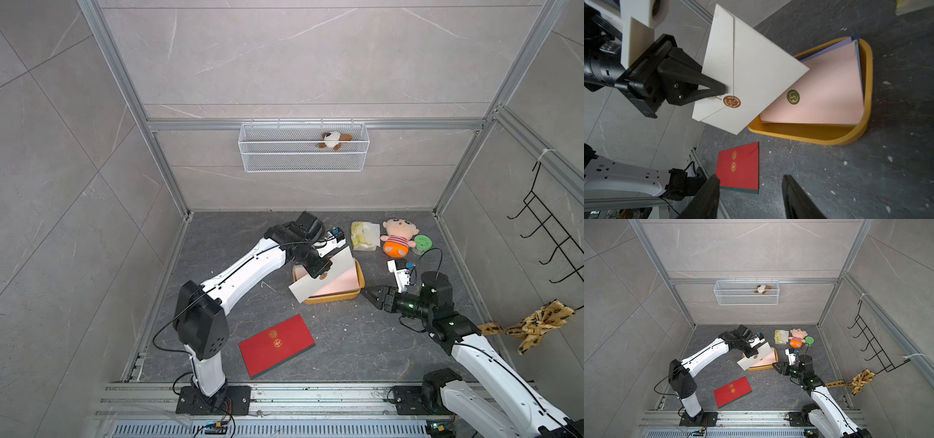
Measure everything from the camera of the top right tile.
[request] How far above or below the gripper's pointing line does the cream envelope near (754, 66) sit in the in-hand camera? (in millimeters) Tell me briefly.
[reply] 65 mm up in the tool frame.
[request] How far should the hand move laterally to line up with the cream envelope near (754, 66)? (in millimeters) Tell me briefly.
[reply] Best guess: 1 mm right.
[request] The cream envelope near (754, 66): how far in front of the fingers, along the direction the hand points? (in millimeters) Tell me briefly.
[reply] Around 92 mm to go.
